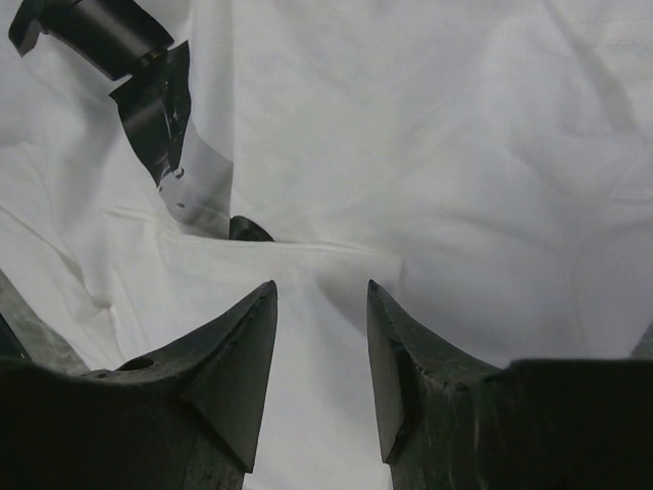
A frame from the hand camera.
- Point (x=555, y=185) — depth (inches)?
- roughly 5.3 inches
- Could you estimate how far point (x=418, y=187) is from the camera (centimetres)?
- roughly 15.4 centimetres
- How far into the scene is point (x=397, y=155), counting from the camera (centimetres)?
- roughly 15.3 centimetres
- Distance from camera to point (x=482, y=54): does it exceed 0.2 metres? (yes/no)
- no
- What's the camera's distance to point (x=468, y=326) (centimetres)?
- roughly 16.5 centimetres
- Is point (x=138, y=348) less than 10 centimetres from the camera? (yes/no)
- no
